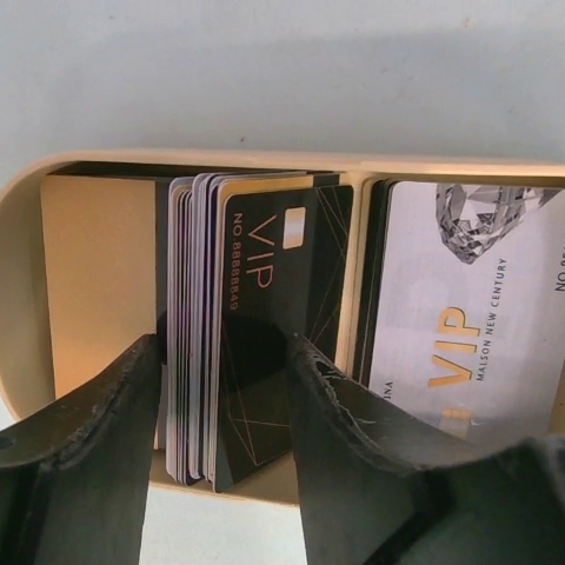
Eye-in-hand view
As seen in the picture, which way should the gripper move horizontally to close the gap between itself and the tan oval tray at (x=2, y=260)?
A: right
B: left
B
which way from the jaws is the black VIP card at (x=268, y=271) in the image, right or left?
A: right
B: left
A
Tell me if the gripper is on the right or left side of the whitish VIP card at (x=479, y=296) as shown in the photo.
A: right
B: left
B
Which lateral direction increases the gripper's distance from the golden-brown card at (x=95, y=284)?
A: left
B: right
B
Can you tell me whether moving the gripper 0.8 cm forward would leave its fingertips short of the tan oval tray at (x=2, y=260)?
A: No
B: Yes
B
